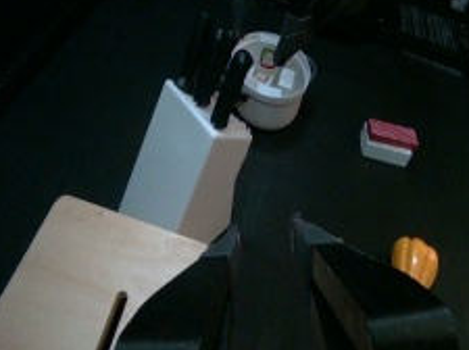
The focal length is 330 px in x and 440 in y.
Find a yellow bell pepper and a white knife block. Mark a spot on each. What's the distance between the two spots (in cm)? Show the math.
Yellow bell pepper: pixel (420, 261), depth ~ 36.0 cm
White knife block: pixel (186, 171), depth ~ 28.6 cm
Offset across the image ~ 25.2 cm
Depth offset = 36.0 - 28.6 = 7.4 cm
Straight-line distance = sqrt(offset across the image**2 + depth offset**2) = sqrt(25.2**2 + 7.4**2) = 26.3 cm
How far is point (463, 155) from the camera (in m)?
0.528
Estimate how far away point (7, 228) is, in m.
0.342
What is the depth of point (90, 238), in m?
0.235
